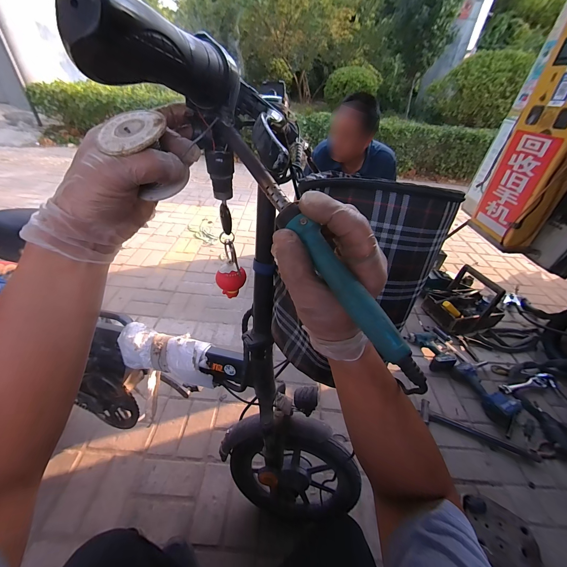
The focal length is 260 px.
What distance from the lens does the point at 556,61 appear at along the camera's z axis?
1.079m

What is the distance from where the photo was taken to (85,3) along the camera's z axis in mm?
118

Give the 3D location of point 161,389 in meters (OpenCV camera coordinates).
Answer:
(-0.482, 0.417, 1.012)

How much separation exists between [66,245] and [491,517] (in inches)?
45.51

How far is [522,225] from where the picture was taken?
122.6 cm

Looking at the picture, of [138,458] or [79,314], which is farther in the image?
[138,458]

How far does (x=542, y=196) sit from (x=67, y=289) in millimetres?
1619

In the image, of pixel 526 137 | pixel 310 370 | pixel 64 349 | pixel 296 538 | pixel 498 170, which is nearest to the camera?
pixel 64 349

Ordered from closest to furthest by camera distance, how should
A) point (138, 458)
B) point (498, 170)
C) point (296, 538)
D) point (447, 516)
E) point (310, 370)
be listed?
point (447, 516)
point (310, 370)
point (296, 538)
point (138, 458)
point (498, 170)

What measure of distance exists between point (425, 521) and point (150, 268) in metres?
1.666

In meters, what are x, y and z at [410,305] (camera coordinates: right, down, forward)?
(0.179, 0.031, 0.361)

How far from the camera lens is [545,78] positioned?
1142mm

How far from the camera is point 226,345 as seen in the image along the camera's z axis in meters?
1.178

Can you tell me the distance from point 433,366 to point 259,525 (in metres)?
0.910

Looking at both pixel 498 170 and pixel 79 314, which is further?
pixel 498 170

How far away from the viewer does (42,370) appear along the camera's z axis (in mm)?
212

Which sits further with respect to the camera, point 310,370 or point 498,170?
point 498,170

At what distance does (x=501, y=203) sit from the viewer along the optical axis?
52.31 inches

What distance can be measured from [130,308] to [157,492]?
0.829m

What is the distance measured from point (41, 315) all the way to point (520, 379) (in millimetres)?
1569

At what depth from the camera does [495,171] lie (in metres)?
1.389

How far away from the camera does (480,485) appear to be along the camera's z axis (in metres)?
0.863

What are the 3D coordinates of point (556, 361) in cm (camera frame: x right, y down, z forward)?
(125.2, 35.9, 117.9)
